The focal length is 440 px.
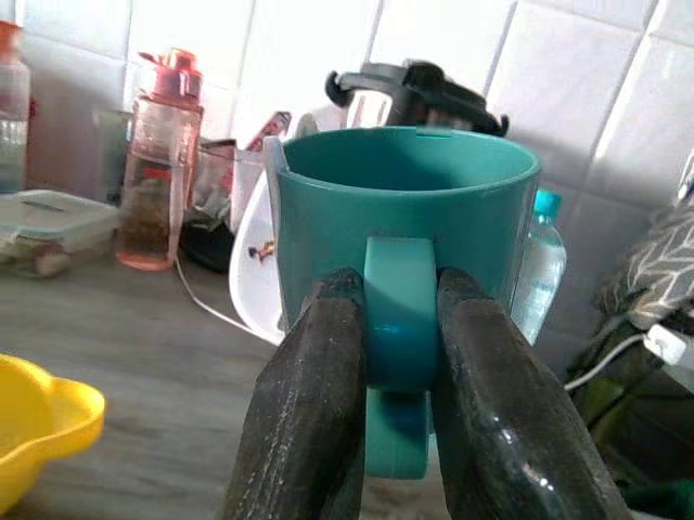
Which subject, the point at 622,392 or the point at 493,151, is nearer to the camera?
the point at 493,151

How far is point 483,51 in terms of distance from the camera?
25.54 inches

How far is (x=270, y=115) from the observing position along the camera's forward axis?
2.188ft

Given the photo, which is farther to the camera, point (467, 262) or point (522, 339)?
point (467, 262)

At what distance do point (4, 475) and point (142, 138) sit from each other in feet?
1.346

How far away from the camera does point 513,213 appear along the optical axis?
11.2 centimetres

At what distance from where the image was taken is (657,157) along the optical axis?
669mm

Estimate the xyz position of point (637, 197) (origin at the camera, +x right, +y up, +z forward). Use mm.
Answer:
(453, 83, 684)

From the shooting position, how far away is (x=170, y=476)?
0.261m

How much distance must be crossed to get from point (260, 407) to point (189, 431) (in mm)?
280

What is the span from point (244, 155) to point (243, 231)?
19.0 centimetres

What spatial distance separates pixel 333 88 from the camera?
473 mm

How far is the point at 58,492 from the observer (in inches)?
9.07

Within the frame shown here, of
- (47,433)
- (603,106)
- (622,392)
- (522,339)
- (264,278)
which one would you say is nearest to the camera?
(522,339)

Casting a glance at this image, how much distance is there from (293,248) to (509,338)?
0.221ft

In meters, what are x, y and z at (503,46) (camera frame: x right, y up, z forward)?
(0.229, 0.303, 0.646)

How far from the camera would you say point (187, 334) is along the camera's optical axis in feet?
1.395

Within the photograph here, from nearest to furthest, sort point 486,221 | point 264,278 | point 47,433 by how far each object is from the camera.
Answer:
point 486,221 → point 47,433 → point 264,278

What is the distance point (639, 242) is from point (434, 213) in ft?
1.968

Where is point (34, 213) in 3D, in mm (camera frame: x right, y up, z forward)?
(-334, 39, 462)

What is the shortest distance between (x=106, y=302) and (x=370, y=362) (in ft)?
1.451

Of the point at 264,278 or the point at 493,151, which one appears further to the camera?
the point at 264,278

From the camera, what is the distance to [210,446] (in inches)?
11.56
